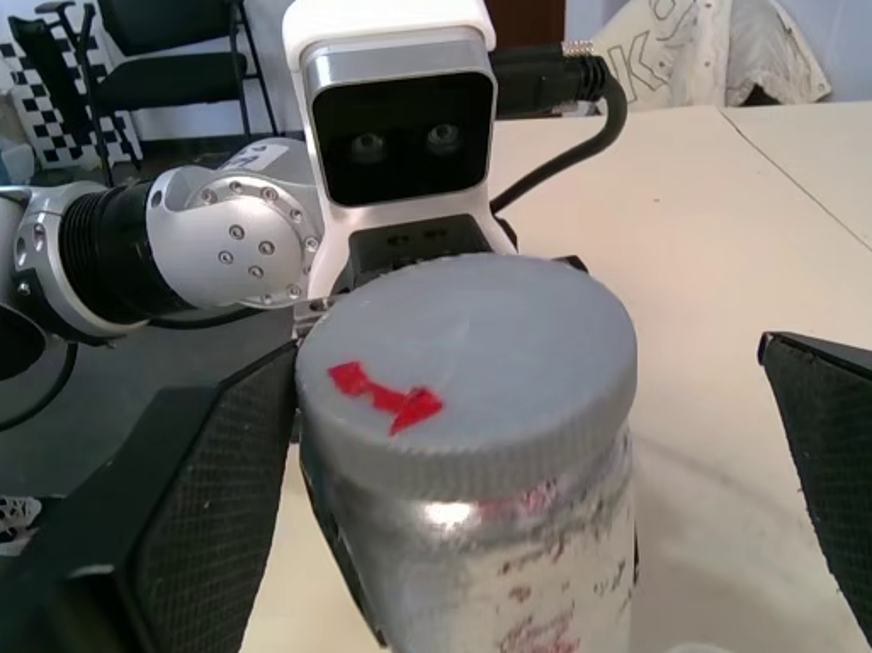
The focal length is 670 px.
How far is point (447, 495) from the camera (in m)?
0.082
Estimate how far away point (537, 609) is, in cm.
9.3
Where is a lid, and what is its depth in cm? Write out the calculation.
Position in the image: (468, 376)
Edge pixels: (298, 376), (634, 376)
Apparent size = 634 - 298 = 336 px
True size ≈ 4.6 cm
Depth = focal length * true size / apparent size = 670 * 4.6 / 336 = 9.2 cm
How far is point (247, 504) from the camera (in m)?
0.077
